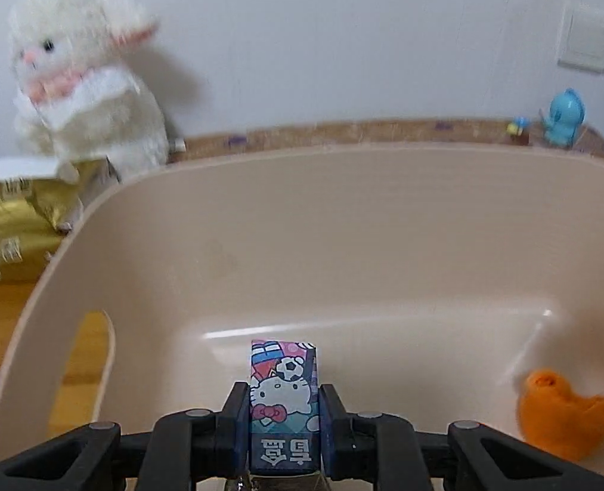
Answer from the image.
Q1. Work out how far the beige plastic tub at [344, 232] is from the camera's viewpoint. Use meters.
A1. The depth is 0.248 m.

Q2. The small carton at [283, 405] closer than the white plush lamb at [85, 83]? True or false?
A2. true

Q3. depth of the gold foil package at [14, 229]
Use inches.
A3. 12.3 in or so.

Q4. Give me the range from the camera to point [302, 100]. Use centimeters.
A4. The camera is 51.0 cm from point [302, 100].

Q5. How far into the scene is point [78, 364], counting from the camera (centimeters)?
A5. That's 26.8 cm.

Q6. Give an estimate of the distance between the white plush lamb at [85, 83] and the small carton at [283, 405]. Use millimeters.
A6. About 342 mm apart.

